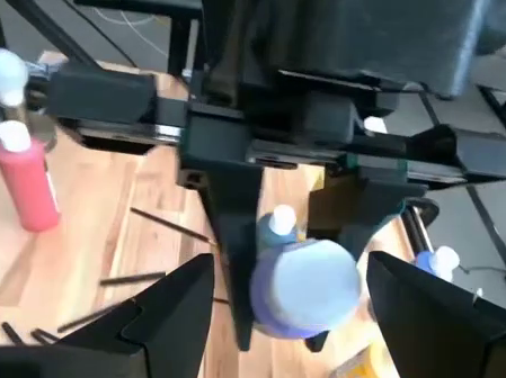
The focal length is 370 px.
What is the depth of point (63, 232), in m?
0.51
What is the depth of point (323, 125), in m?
0.13
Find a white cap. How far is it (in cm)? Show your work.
Location: (11, 129)
Edges: (8, 121), (18, 151)
Size in pixels = sqrt((18 - 8)**2 + (151 - 121)**2) = 32 px
True size ~ 3.3 cm
Depth = focal length * true size / size in pixels = 370 * 3.3 / 32 = 38.2 cm
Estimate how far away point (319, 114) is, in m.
0.13
